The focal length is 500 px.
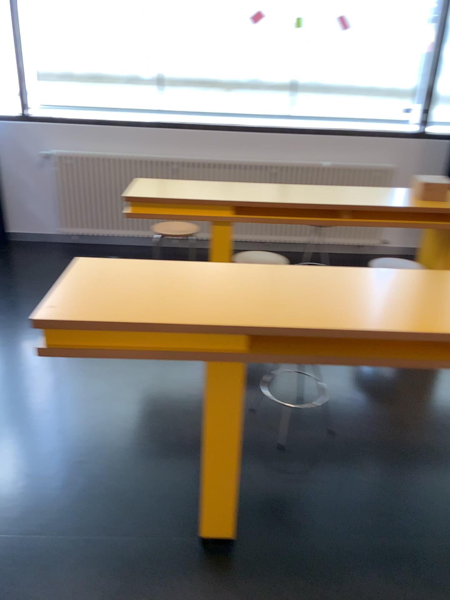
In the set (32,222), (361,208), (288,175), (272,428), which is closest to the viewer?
(272,428)

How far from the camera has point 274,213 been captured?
2777 mm

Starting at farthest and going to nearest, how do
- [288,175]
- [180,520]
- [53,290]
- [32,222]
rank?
[32,222] > [288,175] > [180,520] > [53,290]

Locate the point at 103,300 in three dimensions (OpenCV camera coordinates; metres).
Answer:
(-0.36, 0.02, 1.48)

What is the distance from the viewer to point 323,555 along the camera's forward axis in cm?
174

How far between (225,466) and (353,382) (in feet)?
4.31

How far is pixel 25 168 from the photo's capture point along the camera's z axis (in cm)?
444

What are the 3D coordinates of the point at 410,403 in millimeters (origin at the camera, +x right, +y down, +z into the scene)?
(965, 569, 2568)

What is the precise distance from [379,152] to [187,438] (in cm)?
323

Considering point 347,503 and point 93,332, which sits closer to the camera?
point 93,332

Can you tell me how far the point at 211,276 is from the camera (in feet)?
5.52

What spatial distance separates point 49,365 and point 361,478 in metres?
1.73

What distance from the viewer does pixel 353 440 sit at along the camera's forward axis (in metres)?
2.28

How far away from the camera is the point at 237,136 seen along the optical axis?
439cm

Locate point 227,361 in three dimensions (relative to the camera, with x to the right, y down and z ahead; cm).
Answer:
(1, 19, 142)

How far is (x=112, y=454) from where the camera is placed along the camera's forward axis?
213 cm

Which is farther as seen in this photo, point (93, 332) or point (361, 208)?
point (361, 208)

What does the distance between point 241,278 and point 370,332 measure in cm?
48

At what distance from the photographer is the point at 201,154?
4.30 m

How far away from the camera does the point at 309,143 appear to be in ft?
14.3

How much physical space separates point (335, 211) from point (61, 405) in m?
1.79

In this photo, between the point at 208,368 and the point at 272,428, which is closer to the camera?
the point at 208,368

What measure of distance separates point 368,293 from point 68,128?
11.6 feet
